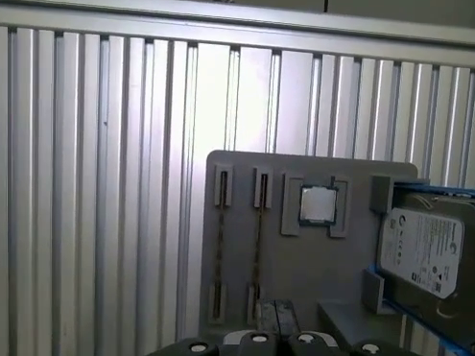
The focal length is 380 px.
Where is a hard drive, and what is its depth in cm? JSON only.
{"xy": [440, 266], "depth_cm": 27.2}
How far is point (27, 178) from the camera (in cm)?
34.9
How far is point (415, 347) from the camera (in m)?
0.394
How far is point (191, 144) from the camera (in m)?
0.357
